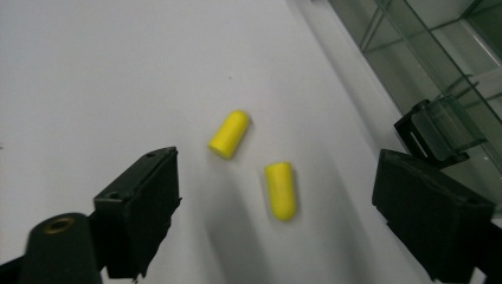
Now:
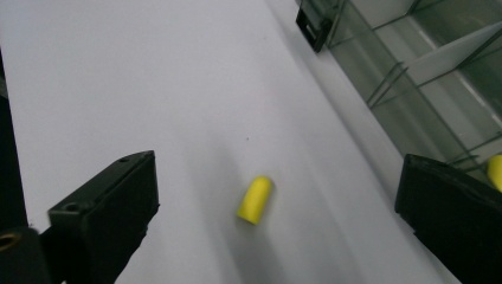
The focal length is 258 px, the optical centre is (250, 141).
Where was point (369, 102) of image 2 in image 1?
[362, 45]
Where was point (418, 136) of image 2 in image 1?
[408, 67]
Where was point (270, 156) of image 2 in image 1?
[252, 95]
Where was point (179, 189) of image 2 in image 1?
[154, 122]
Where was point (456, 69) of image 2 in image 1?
[461, 17]
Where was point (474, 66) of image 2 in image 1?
[481, 11]
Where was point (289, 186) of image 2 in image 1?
[268, 125]
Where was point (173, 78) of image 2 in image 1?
[161, 17]
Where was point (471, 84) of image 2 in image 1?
[477, 32]
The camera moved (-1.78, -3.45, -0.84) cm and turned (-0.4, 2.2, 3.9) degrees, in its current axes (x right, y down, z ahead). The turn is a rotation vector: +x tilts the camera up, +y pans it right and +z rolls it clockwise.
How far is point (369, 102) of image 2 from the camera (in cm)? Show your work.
In image 1: (362, 45)
Lens distortion: small
Corrected for the turn = (362, 45) rotated by (0.4, -2.2, -3.9) degrees = (344, 37)
Disparity in y = 37 − 102 = -65 px
Pixels from centre = 37 − 141 = -104 px
Depth = (focal length × move down − pixels from centre × move ahead) / disparity = (258 × (-3.45) − (-104) × (-0.84)) / (-65) = (-890.1 − 87.36) / (-65) = -977.46 / (-65) = 15.0 cm
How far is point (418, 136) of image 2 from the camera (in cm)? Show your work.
In image 1: (408, 67)
Lens distortion: small
Corrected for the turn = (408, 67) rotated by (0.4, -2.2, -3.9) degrees = (390, 57)
Disparity in y = 57 − 136 = -79 px
Pixels from centre = 57 − 141 = -84 px
Depth = (focal length × move down − pixels from centre × move ahead) / disparity = (258 × (-3.45) − (-84) × (-0.84)) / (-79) = (-890.1 − 70.56) / (-79) = -960.66 / (-79) = 12.2 cm
